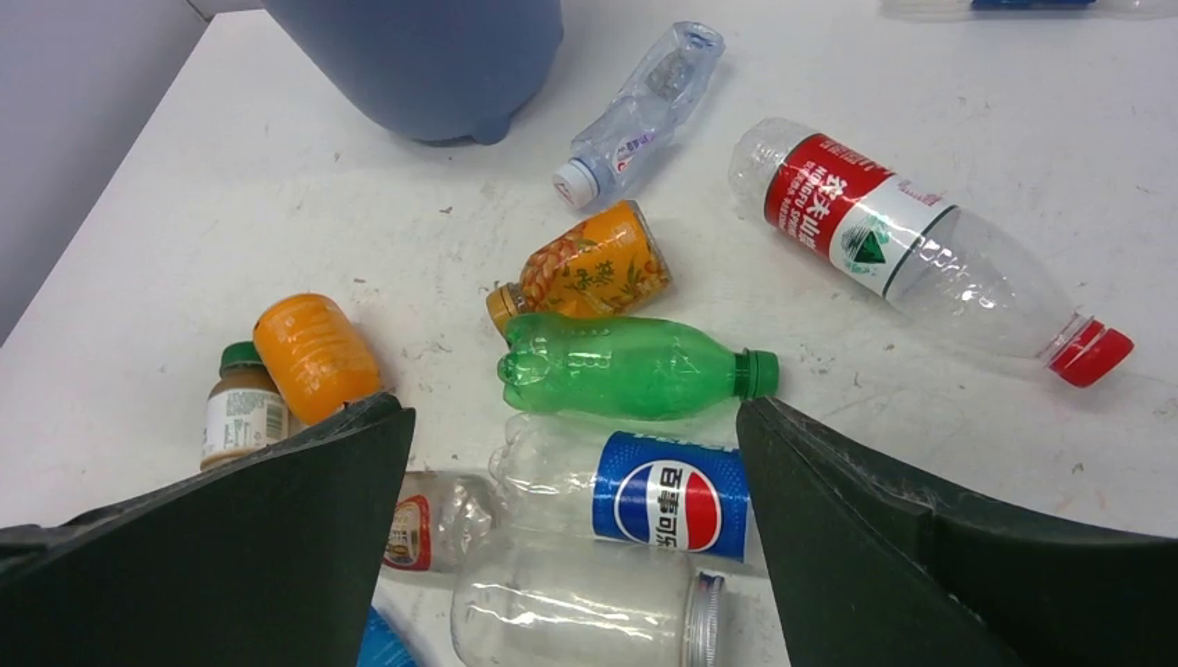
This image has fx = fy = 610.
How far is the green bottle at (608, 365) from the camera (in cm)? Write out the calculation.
Physical span ≈ 15.7 cm
Edges: (501, 359), (777, 377)
Span in the image = √((777 - 501)² + (377 - 359)²) = 277 px
Depth = focal length · physical span / span in the image = 610 · 15.7 / 277 = 34.6 cm
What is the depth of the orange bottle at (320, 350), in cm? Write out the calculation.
Physical span ≈ 6.1 cm
Edges: (273, 376), (356, 331)
Span in the image = √((356 - 273)² + (376 - 331)²) = 94 px
Depth = focal length · physical span / span in the image = 610 · 6.1 / 94 = 39.6 cm
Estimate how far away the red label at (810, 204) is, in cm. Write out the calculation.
Physical span ≈ 5.8 cm
Edges: (788, 234), (851, 150)
Span in the image = √((851 - 788)² + (234 - 150)²) = 105 px
Depth = focal length · physical span / span in the image = 610 · 5.8 / 105 = 33.7 cm
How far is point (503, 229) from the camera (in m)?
0.474
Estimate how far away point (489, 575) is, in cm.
30.4
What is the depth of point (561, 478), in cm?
32.2
